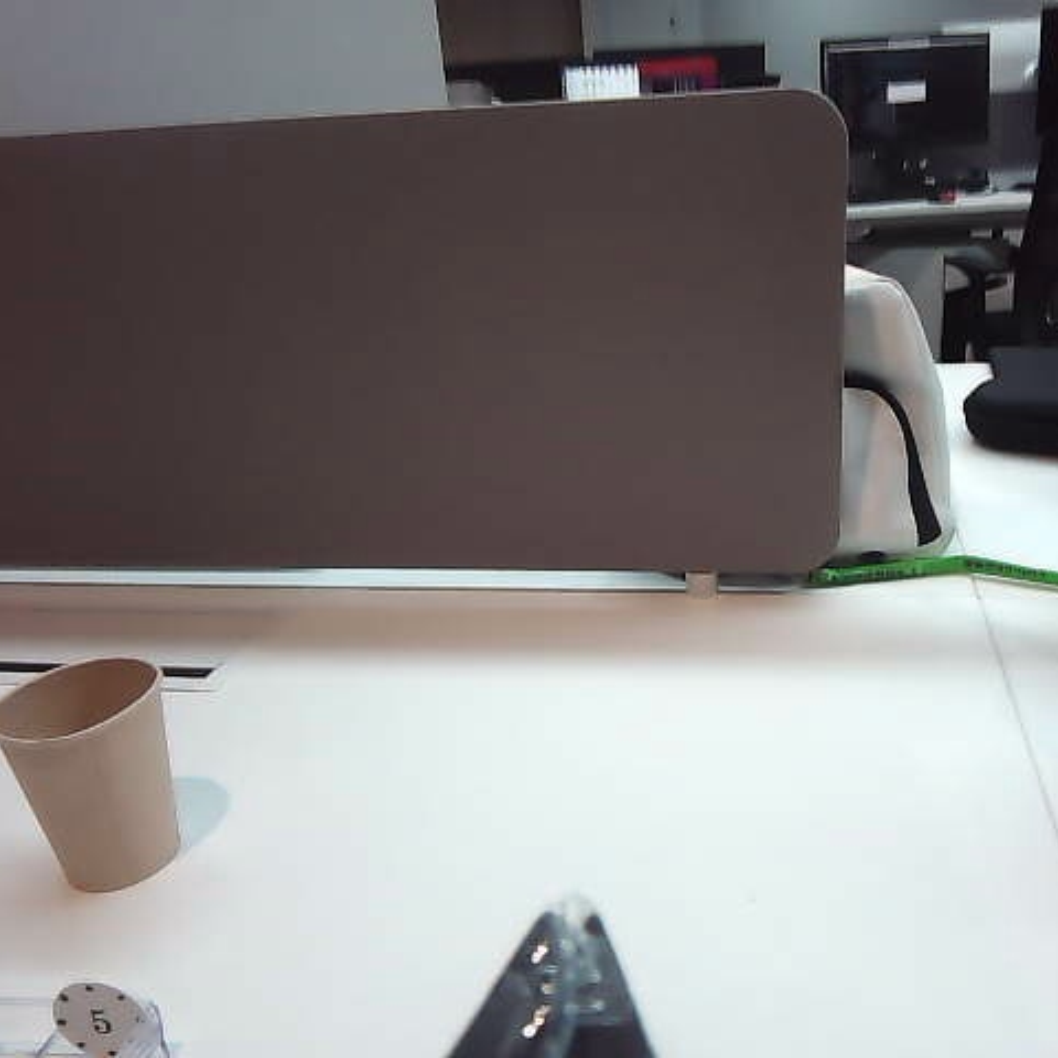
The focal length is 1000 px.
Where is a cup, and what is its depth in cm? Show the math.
Location: (87, 770)
Edges: (58, 669), (158, 870)
Apparent span = sqrt((158 - 58)^2 + (870 - 669)^2) = 225 px
Physical span: about 11.1 cm
Depth = focal length * physical span / apparent span = 1000 * 11.1 / 225 = 49.3 cm
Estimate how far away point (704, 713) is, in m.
0.594
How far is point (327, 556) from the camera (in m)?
0.769
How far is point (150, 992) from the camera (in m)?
0.420
